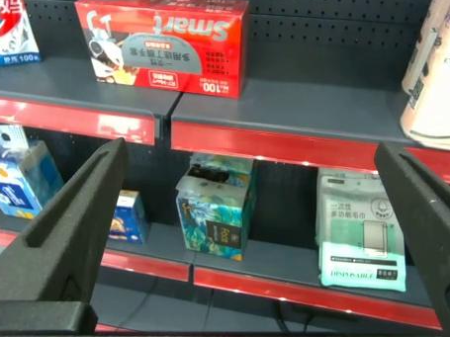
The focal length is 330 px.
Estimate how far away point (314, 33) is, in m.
0.610
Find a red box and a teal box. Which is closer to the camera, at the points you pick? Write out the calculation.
Red box: at (166, 41), depth ≈ 44.8 cm
Teal box: at (17, 174), depth ≈ 65.8 cm
Compare the depths: 44.8 < 65.8
Closer: red box
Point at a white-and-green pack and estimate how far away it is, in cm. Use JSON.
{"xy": [360, 234], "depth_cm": 68.6}
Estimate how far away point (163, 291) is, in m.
0.981
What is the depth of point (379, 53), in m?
0.595
